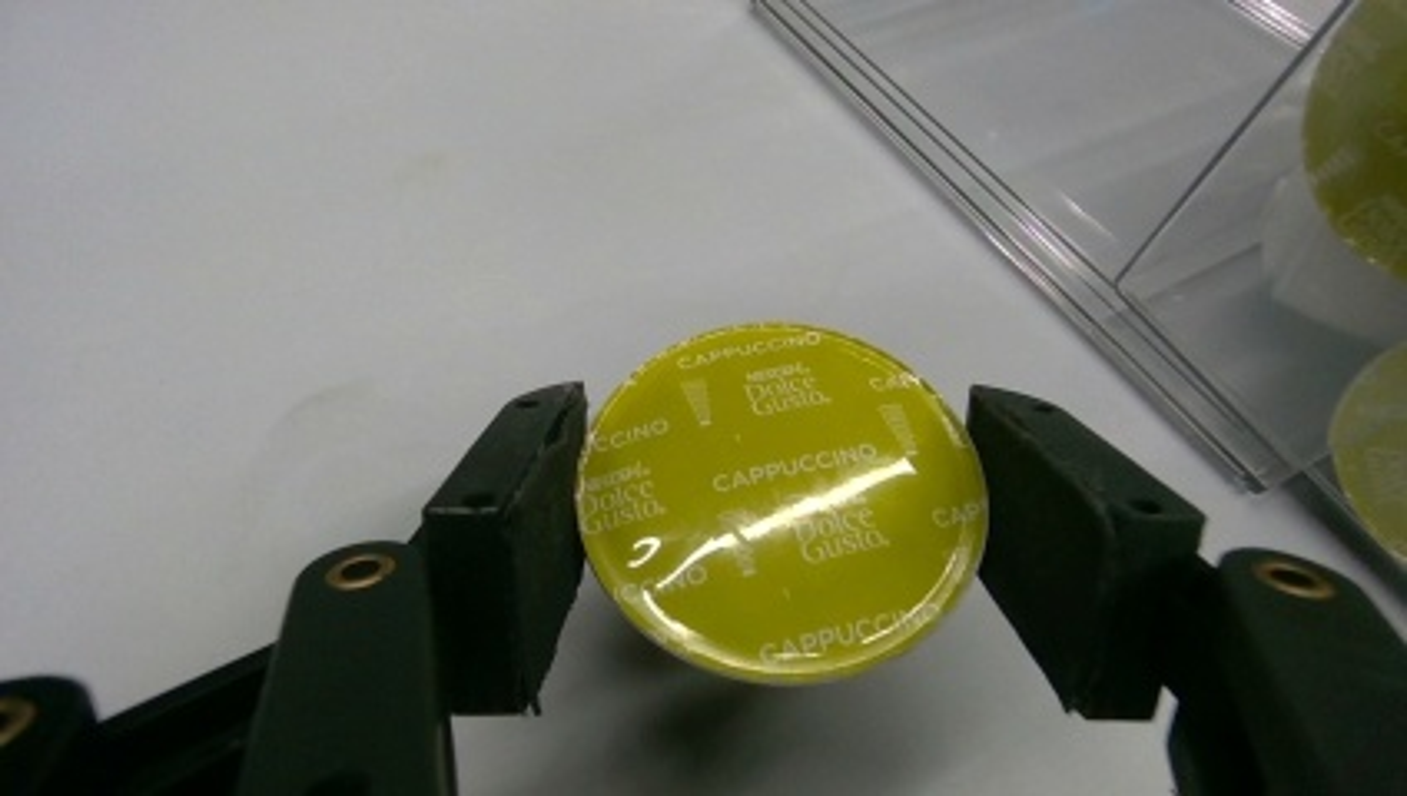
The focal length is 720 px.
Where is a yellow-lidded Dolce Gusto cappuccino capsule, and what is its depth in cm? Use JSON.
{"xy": [784, 489], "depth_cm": 9.1}
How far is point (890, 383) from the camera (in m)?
0.10
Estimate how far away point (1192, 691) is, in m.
0.07
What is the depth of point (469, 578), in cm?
7.1
